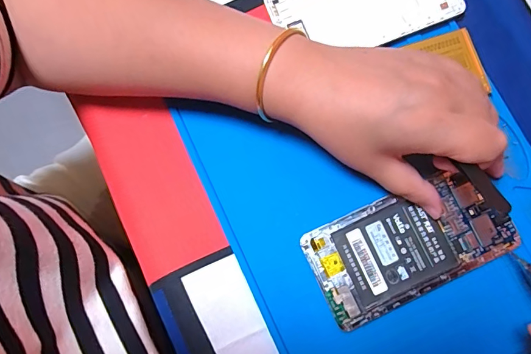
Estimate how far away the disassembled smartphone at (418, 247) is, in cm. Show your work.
Edge pixels: (318, 285), (501, 196)
Actual size parallel to the image plane ≈ 14.2 cm
Apparent size = √((501 − 318)² + (285 − 196)²) = 203 px
Focal length ≈ 410 px
Distance from the camera = focal length × actual size ÷ apparent size = 410 × 14.2 ÷ 203 = 28.7 cm
